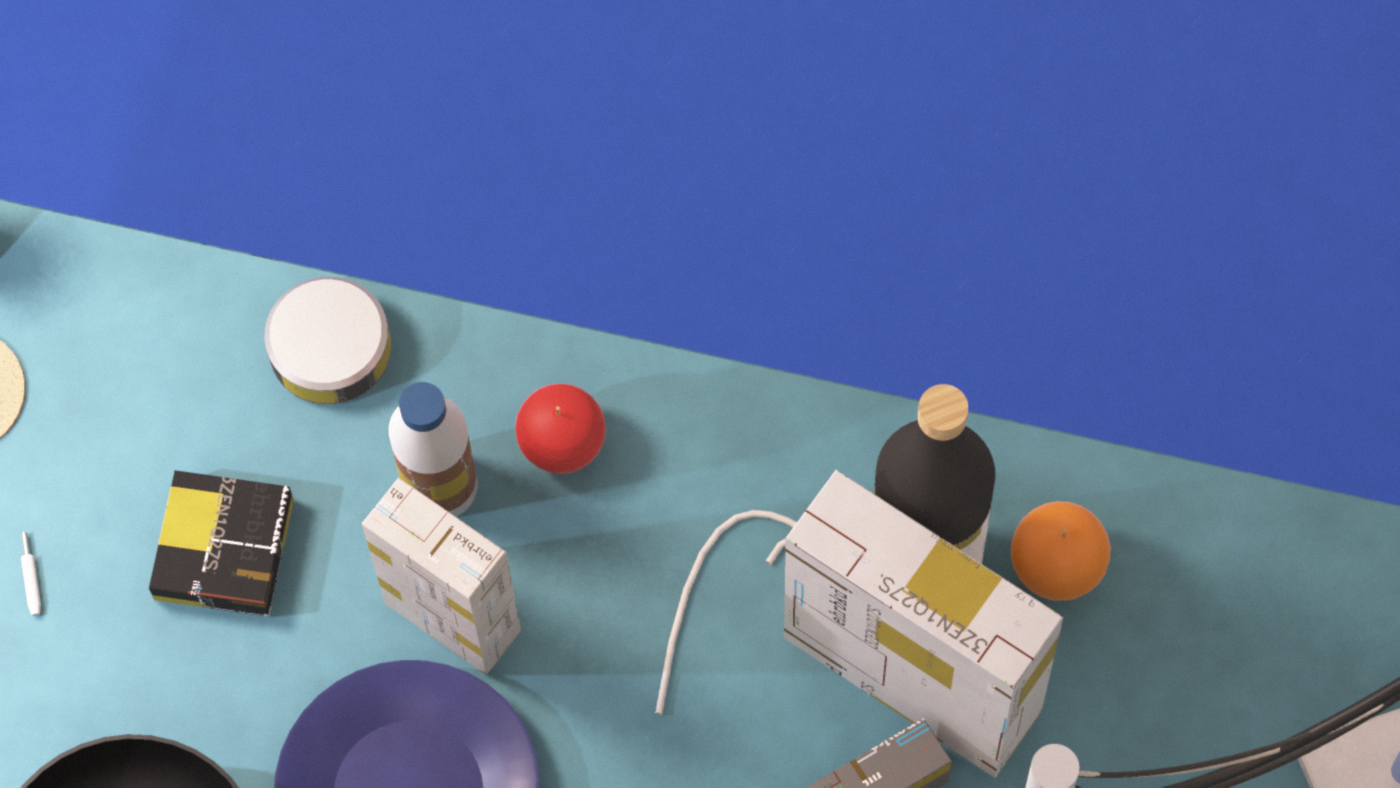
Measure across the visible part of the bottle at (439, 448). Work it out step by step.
Physical size ≈ 5.0 cm
Edge pixels: (395, 457), (469, 443)
Size in pixels = √((469 - 395)² + (457 - 443)²) = 75 px
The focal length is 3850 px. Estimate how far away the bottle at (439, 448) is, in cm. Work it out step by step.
Depth = focal length · physical size / size in pixels = 3850 · 5.0 / 75 = 256.7 cm
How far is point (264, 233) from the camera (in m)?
3.575
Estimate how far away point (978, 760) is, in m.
2.547
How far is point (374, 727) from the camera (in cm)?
257.3
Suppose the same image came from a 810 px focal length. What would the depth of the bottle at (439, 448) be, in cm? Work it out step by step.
Depth = focal length · physical size / size in pixels = 810 · 5.0 / 75 = 54.0 cm
